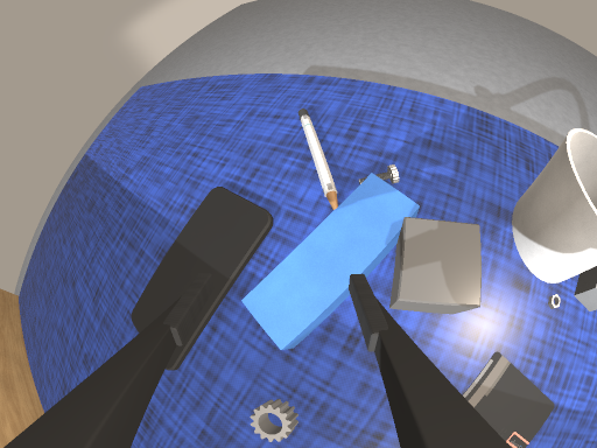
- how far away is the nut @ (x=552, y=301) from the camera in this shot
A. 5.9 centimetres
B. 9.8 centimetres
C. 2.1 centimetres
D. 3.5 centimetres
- B
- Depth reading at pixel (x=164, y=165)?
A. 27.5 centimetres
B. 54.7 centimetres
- A
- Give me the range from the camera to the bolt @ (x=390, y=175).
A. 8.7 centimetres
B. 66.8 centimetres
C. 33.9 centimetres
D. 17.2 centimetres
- D
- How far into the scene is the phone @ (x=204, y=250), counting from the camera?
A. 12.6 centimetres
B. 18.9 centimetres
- B
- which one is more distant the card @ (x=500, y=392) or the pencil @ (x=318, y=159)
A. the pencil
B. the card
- A
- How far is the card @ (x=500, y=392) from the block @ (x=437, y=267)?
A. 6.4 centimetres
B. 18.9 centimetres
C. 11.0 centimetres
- C
